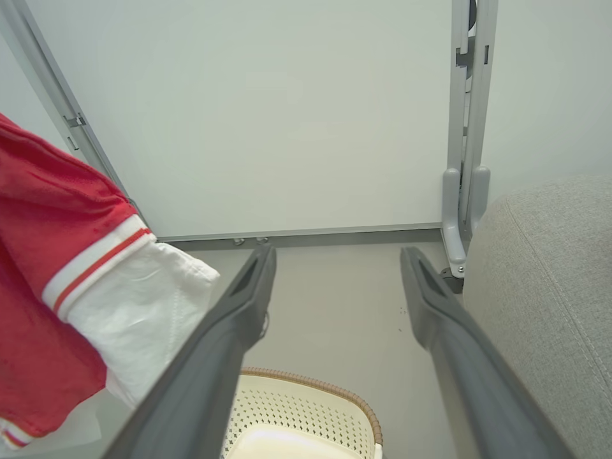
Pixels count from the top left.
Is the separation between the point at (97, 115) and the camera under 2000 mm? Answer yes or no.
Yes
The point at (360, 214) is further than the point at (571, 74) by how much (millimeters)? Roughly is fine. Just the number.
300
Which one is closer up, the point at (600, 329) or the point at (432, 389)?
point at (600, 329)
